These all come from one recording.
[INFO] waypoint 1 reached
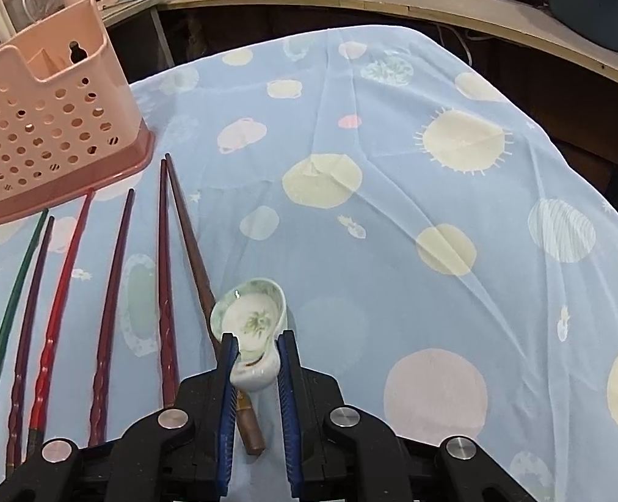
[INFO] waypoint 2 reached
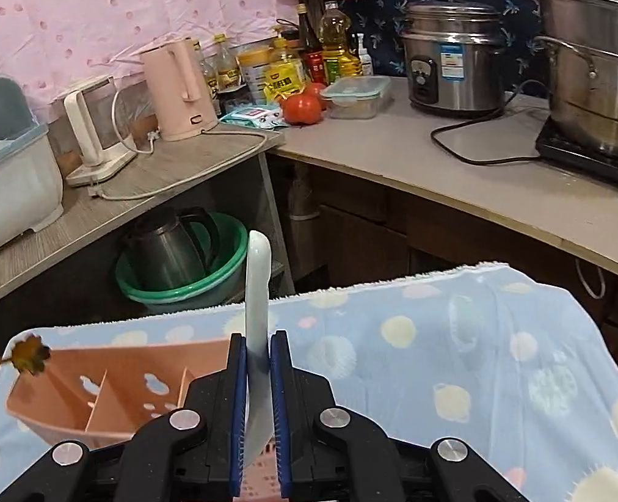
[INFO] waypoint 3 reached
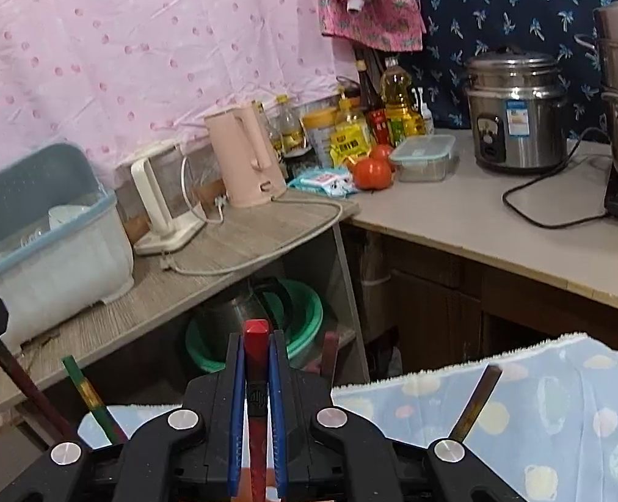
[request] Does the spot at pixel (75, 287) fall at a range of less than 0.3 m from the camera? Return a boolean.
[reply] false
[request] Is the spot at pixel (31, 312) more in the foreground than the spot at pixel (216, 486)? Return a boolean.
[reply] false
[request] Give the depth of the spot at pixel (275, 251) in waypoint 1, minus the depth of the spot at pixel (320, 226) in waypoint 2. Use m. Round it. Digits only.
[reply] -0.82
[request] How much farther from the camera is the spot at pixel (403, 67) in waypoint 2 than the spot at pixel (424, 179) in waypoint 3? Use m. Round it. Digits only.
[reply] 0.31
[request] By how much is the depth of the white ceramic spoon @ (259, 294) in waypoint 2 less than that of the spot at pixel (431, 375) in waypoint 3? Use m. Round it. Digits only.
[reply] 0.31
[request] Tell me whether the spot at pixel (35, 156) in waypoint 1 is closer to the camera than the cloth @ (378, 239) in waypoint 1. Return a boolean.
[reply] false
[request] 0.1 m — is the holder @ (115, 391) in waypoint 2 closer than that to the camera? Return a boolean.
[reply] false
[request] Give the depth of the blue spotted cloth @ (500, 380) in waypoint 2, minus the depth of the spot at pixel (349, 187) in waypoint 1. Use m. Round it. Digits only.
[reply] 0.07
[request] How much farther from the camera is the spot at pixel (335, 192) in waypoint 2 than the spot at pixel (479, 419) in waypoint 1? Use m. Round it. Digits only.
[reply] 0.77
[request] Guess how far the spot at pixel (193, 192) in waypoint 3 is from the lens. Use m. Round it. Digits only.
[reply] 0.85
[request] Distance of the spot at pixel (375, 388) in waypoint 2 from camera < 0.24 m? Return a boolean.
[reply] false
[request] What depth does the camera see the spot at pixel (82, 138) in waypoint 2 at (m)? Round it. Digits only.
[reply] 0.67
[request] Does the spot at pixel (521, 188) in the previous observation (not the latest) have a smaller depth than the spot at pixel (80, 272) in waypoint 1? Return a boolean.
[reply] false
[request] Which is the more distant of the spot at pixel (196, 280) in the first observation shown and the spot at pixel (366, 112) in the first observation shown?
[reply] spot at pixel (366, 112) in the first observation shown
